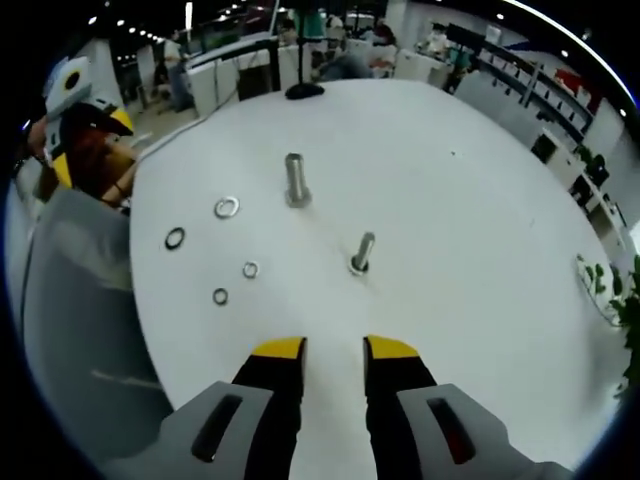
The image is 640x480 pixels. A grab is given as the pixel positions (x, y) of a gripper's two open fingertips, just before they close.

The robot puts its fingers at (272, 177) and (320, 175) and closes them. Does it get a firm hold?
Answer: Yes

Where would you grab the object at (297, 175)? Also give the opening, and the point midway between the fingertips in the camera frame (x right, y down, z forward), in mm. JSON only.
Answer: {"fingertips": [[281, 185], [309, 174]], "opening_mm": 36, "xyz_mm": [-35, -72, 228]}

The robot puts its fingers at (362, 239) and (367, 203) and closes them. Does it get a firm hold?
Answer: No

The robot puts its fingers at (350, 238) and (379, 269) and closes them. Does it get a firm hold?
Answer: Yes

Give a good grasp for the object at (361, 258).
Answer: [[344, 259], [379, 249]]

